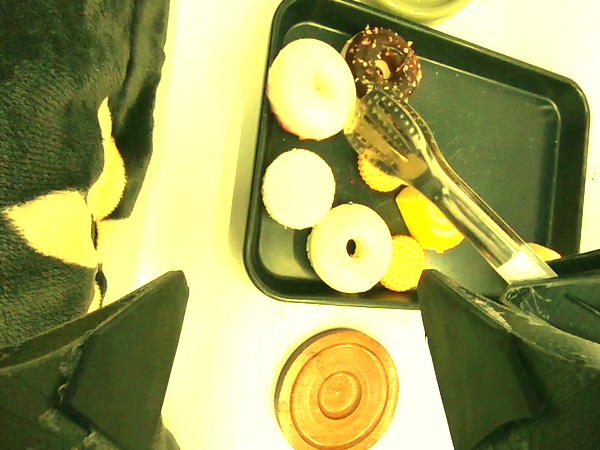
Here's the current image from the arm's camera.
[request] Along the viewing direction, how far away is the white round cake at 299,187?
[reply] About 29.8 centimeters.
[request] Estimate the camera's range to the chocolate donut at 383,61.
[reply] About 33.1 centimeters.
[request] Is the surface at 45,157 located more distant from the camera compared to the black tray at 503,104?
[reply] No.
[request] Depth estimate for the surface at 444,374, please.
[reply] About 12.1 centimeters.
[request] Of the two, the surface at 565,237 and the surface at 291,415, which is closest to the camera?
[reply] The surface at 291,415.
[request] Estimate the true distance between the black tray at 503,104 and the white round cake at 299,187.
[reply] About 24.9 centimeters.
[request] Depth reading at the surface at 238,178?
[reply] About 31.4 centimeters.
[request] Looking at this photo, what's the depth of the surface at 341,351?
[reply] About 33.4 centimeters.
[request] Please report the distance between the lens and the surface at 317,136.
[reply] About 29.3 centimeters.
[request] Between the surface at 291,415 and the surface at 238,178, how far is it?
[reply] About 19.1 centimeters.
